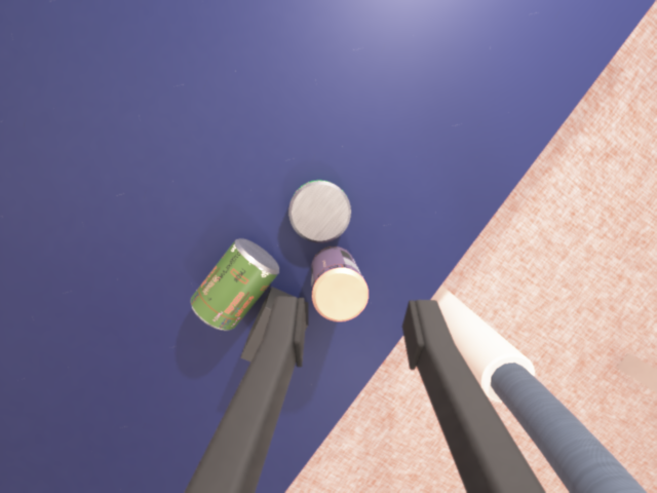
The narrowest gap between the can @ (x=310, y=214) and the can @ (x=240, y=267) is 2.1 inches.
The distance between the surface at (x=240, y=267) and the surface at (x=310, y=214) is 4.5 inches.
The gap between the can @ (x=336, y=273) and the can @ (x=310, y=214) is 0.5 inches.
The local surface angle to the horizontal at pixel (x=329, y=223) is 0 deg.
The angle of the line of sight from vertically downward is 13 deg.
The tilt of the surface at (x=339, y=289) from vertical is 90 deg.
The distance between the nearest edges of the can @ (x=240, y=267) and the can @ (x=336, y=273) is 1.8 inches.
